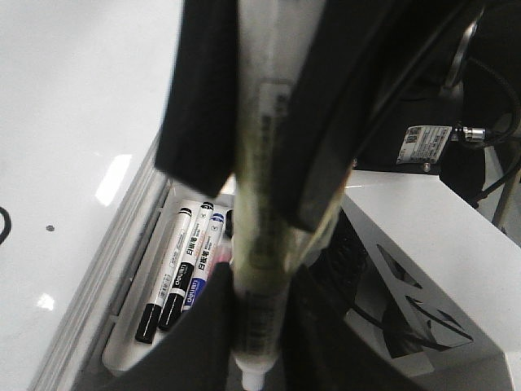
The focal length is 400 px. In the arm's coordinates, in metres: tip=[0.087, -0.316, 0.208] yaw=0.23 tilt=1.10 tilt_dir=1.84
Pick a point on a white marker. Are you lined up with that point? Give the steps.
White marker: pixel (260, 245)
Going straight down, the gripper lands at: (259, 293)
Error right in the image: about 0.002 m
Error up in the image: about -0.007 m, ignoring height (the point only appears above the landing spot because of the viewpoint)
Image right, in the arm's axes = (cos(yaw), sin(yaw)) = (cos(0.23), sin(0.23)) = (0.974, 0.228)
Image up, in the arm's axes = (-sin(yaw), cos(yaw)) = (-0.228, 0.974)
Move = error right * image right + error up * image up = 0.002 * (0.974, 0.228) + (-0.007) * (-0.228, 0.974) = (0.004, -0.006) m
Goal = tip + move = (0.087, -0.316) + (0.004, -0.006) = (0.091, -0.322) m
Distance to move = sqrt(0.004^2 + (-0.006)^2) = 0.007 m
Lined up (within 0.02 m)? 0.007 < 0.02, so yes
